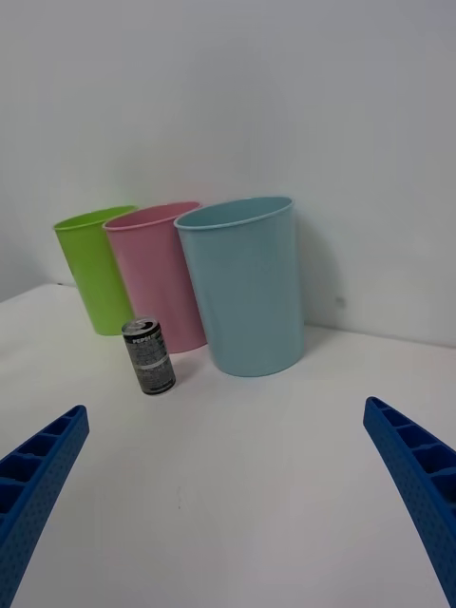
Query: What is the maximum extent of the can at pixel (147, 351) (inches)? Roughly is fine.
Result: ~4 inches
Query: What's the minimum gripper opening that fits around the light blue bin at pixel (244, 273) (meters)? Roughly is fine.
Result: ~0.14 meters
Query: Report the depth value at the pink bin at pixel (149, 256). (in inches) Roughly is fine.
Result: ~22 inches
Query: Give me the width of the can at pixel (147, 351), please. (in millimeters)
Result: ~49 millimeters
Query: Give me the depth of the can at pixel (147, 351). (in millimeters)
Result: ~503 millimeters
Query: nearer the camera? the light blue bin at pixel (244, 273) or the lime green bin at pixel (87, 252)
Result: the light blue bin
